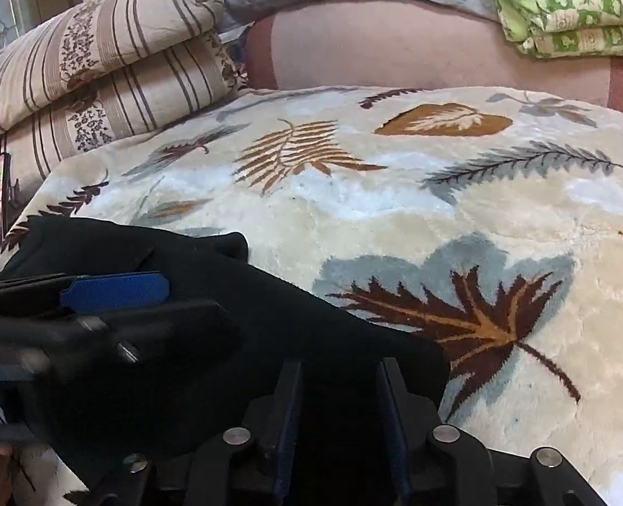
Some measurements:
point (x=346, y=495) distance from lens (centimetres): 9.5
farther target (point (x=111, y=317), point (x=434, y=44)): point (x=434, y=44)
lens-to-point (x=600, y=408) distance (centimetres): 9.2
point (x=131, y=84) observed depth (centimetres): 45.5
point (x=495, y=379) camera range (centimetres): 12.2
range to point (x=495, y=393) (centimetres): 11.7
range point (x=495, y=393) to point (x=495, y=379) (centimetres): 0.7
